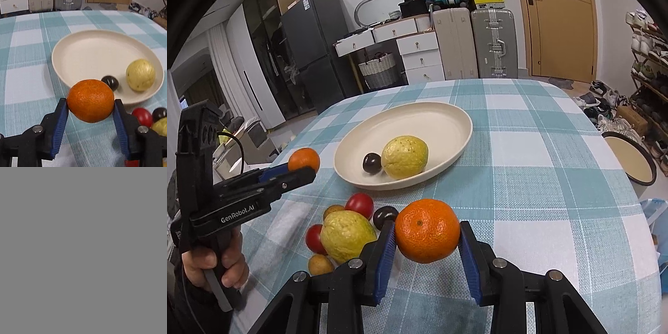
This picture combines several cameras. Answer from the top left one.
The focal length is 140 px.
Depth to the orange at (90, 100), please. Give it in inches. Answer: It's about 4.1 inches away.
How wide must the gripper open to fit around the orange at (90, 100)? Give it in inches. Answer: That'd be about 1.5 inches.
